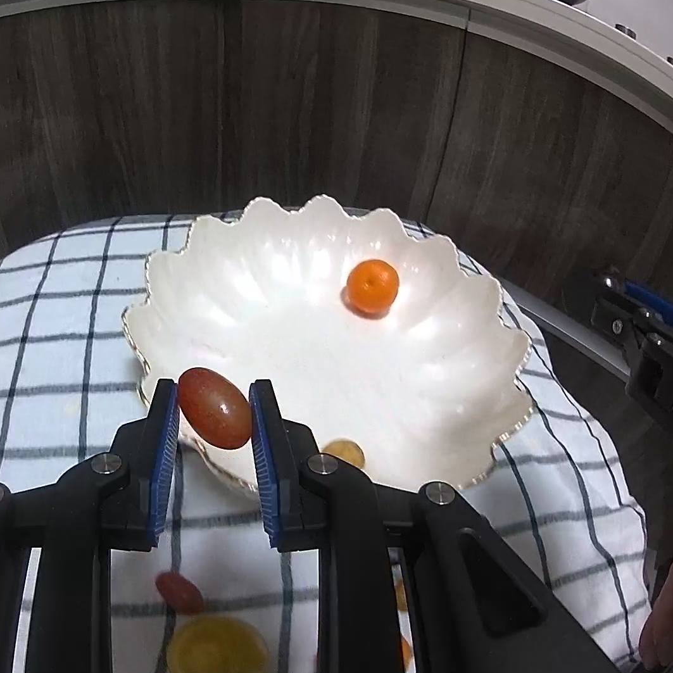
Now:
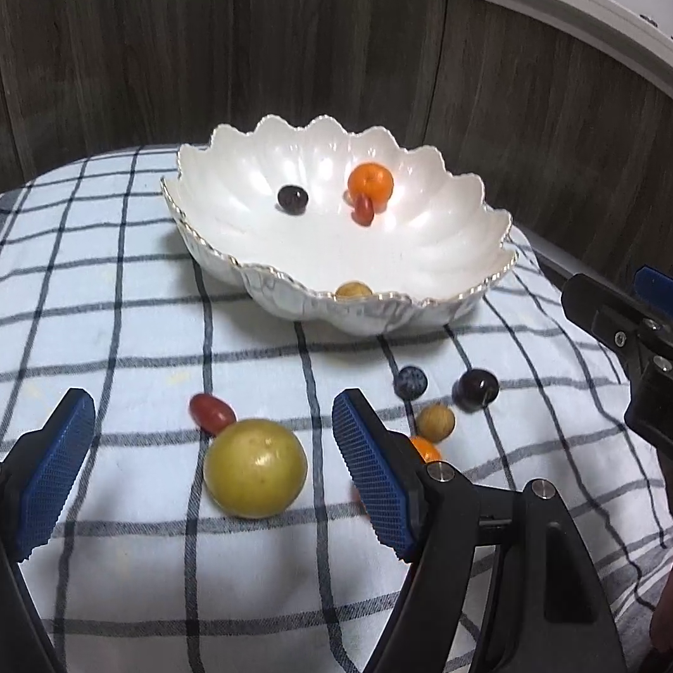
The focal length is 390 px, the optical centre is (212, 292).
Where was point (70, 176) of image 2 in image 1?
[38, 260]
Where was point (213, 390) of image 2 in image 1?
[181, 564]
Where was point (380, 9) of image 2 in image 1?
[388, 51]
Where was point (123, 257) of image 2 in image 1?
[89, 385]
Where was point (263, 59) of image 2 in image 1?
[255, 103]
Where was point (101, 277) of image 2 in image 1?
[64, 411]
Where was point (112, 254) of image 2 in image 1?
[77, 379]
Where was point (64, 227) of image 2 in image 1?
[28, 336]
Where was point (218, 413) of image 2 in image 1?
[184, 595]
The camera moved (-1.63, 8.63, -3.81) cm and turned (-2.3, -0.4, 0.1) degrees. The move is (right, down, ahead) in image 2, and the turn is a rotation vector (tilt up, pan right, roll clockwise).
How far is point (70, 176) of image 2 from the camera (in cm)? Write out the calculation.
In image 1: (38, 260)
Lens distortion: too large to triangulate
Depth by eye ≈ 42.3 cm
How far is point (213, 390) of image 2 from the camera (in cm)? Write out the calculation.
In image 1: (181, 564)
Lens distortion: too large to triangulate
Depth by eye ≈ 22.5 cm
